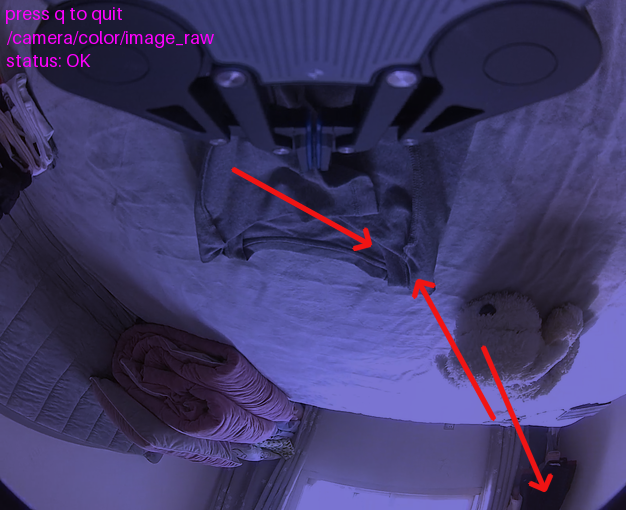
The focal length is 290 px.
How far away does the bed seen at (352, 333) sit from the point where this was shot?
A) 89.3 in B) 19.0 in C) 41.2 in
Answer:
B
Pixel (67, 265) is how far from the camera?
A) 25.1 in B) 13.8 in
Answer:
A
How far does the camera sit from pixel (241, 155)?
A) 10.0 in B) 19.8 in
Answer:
A
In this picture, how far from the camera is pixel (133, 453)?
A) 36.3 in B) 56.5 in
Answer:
A
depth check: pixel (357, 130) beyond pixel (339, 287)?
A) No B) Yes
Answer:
A
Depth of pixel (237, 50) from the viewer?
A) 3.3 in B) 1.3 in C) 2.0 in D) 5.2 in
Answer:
C
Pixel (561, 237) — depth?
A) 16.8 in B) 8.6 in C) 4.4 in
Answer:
B
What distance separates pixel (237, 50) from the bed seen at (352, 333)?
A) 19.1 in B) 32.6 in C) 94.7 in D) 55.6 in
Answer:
A
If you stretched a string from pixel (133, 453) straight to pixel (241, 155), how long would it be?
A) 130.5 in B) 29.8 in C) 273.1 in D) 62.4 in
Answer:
D
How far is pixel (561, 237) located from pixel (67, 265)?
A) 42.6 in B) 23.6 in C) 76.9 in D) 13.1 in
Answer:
A
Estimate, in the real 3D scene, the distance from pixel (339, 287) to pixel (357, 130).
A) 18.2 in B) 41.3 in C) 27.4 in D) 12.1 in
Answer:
D
